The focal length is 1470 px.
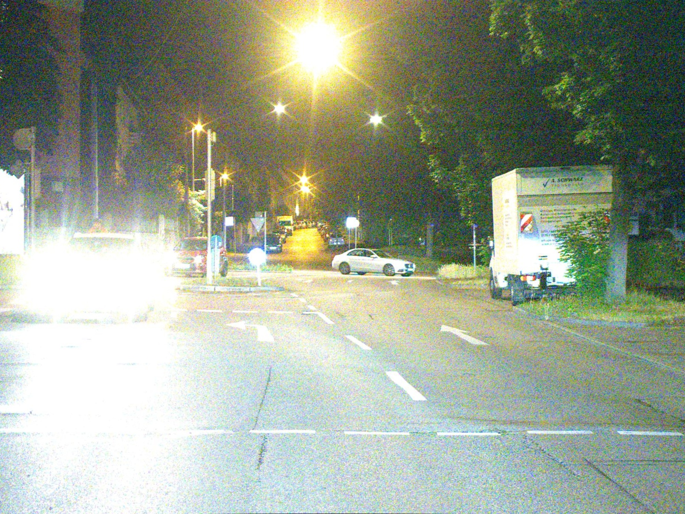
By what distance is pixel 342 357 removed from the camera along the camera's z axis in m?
18.8

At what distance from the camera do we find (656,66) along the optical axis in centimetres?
2632

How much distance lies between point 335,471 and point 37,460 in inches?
82.3

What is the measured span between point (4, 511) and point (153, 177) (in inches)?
2691

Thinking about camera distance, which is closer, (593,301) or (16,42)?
(593,301)

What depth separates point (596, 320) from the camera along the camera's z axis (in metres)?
25.9

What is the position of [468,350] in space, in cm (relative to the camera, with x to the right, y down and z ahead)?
(175, 129, 2042)

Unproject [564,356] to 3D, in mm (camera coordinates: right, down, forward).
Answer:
(2939, 1306, 19458)

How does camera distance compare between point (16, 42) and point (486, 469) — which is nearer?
point (486, 469)

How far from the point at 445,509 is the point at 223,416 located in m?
4.50

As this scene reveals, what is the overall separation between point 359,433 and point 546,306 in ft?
60.8

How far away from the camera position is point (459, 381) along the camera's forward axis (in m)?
16.0

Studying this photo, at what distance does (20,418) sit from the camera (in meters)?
12.2

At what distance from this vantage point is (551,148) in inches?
1677

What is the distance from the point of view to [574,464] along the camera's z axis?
1000 cm

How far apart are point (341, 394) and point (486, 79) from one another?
29.6 metres

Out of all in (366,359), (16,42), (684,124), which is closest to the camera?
(366,359)

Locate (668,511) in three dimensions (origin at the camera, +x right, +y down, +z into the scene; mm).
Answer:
(1835, 1422, 8276)

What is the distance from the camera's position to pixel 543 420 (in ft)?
41.2

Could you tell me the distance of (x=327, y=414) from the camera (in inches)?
501

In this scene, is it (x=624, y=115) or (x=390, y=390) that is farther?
(x=624, y=115)

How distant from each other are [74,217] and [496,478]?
59.8 m

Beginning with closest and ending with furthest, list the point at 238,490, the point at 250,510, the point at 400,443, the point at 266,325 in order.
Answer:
the point at 250,510
the point at 238,490
the point at 400,443
the point at 266,325
